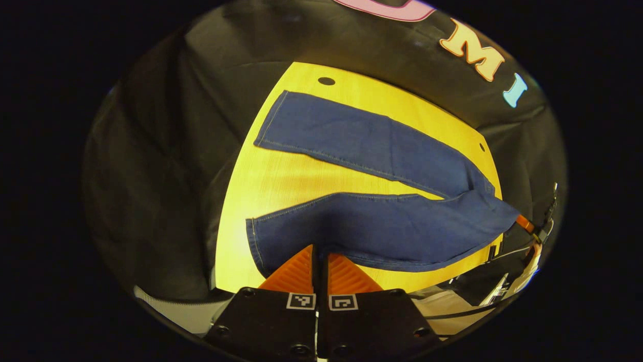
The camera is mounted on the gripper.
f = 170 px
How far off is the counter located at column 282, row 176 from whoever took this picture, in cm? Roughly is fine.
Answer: 27 cm
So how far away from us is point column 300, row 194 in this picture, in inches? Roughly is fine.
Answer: 10 in
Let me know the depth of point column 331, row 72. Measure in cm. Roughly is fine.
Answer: 41 cm
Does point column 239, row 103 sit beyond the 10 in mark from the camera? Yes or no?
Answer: yes
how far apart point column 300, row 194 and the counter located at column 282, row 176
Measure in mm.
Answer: 46 mm
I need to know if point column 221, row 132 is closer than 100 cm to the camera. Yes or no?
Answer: yes
